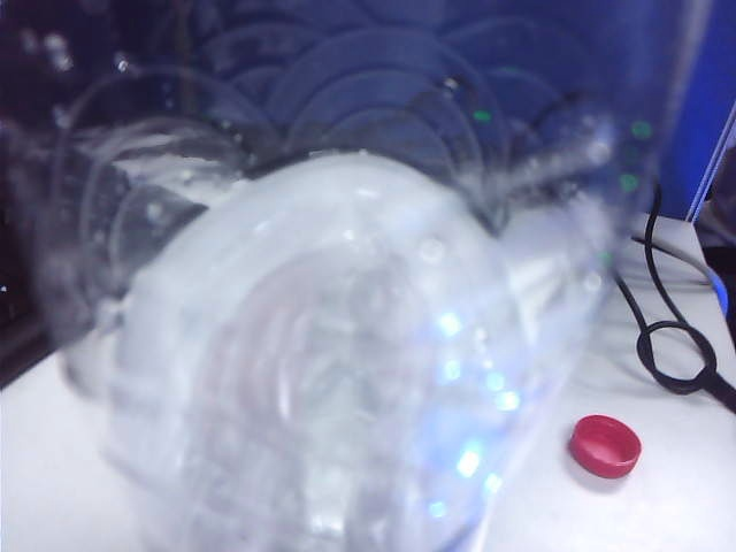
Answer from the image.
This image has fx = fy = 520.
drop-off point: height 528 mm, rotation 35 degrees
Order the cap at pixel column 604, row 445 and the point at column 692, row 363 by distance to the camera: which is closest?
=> the cap at pixel column 604, row 445
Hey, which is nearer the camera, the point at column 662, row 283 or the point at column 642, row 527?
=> the point at column 642, row 527
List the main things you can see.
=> Clear plastic object, red cap, black cable, white surface
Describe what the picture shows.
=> A blurry, transparent object fills most of the view above a white surface, with a small round item and a dark cord to the right and a blue backdrop behind.
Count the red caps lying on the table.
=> There is one red cap.
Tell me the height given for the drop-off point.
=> 528 mm
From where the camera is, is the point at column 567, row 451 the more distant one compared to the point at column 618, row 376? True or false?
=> false
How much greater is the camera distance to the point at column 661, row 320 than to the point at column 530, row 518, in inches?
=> 3.6 in
